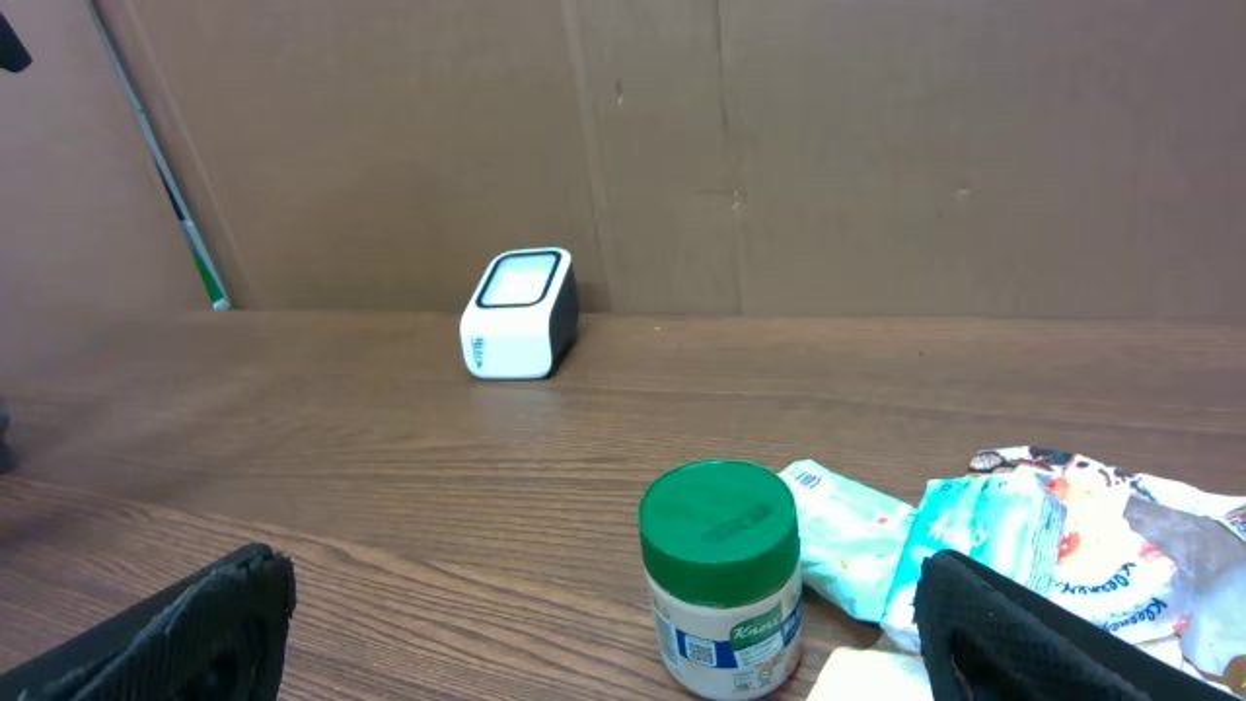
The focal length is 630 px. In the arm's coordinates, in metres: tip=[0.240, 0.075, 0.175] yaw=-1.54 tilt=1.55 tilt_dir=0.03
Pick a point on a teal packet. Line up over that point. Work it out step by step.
Teal packet: pixel (853, 518)
Spot straight below the gripper: below the picture
Offset right in the picture ≈ 0.099 m
Offset up in the picture ≈ 0.185 m
Picture right, in the arm's axes = (cos(yaw), sin(yaw)) = (cos(-1.54), sin(-1.54)) = (0.031, -1.000)
Picture up, in the arm's axes = (-sin(yaw), cos(yaw)) = (1.000, 0.031)
Move = offset right * picture right + offset up * picture up = 0.099 * (0.031, -1.000) + 0.185 * (1.000, 0.031) = (0.188, -0.093) m
Target = tip + move = (0.240, 0.075) + (0.188, -0.093) = (0.428, -0.018) m
Length of the move = sqrt(0.188^2 + (-0.093)^2) = 0.210 m
Lined up before the move (within 0.02 m)? 0.210 >= 0.02, so no
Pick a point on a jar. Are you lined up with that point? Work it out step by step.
Jar: pixel (721, 538)
Spot straight below the gripper: below the picture
Offset right in the picture ≈ 0.025 m
Offset up in the picture ≈ 0.119 m
Picture right, in the arm's axes = (cos(yaw), sin(yaw)) = (cos(-1.54), sin(-1.54)) = (0.031, -1.000)
Picture up, in the arm's axes = (-sin(yaw), cos(yaw)) = (1.000, 0.031)
Move = offset right * picture right + offset up * picture up = 0.025 * (0.031, -1.000) + 0.119 * (1.000, 0.031) = (0.120, -0.021) m
Target = tip + move = (0.240, 0.075) + (0.120, -0.021) = (0.360, 0.054) m
Length of the move = sqrt(0.120^2 + (-0.021)^2) = 0.122 m
Lined up (within 0.02 m)? 0.122 >= 0.02, so no
